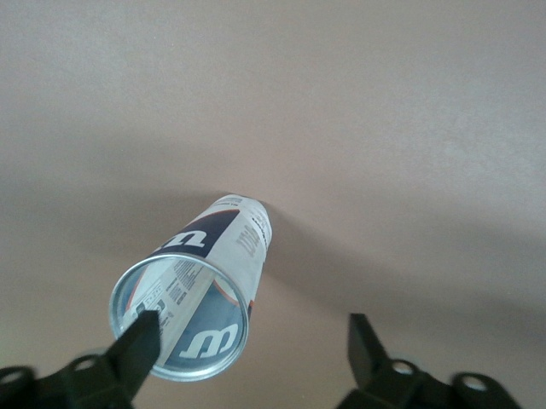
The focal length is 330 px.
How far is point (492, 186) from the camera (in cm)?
34.8
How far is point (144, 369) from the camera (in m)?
0.13
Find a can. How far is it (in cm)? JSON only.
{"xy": [200, 279], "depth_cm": 25.5}
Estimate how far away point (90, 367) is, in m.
0.10
